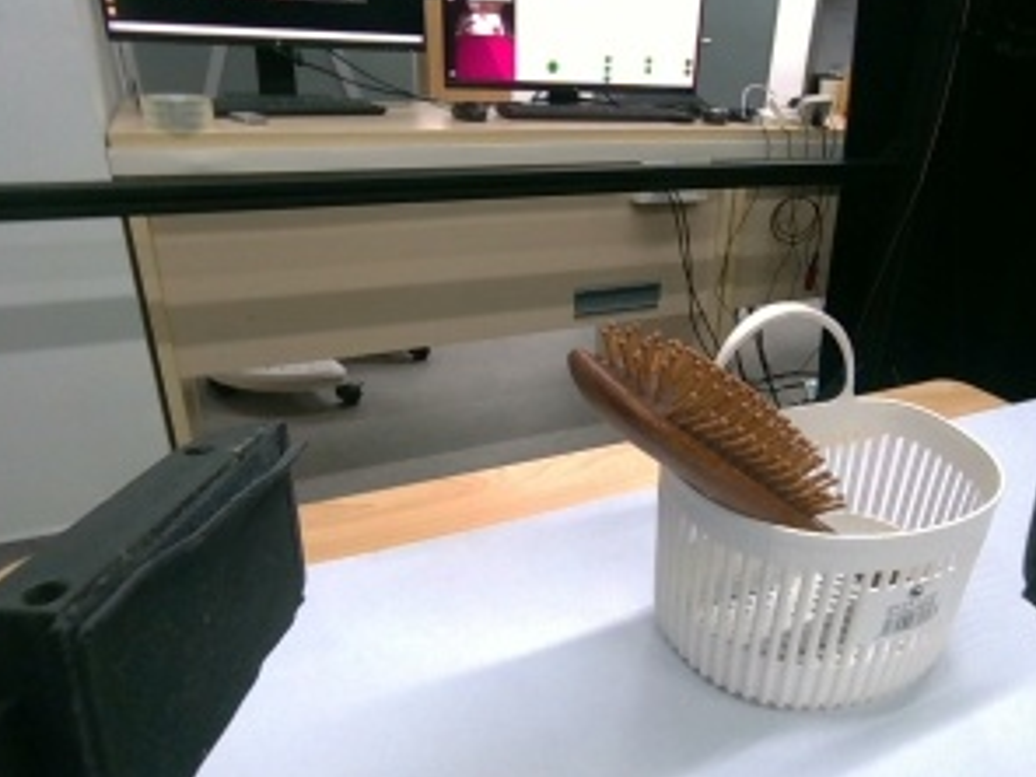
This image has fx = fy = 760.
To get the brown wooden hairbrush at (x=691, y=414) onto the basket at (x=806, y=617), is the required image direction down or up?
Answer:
down
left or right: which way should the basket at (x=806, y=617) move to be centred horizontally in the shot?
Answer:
left
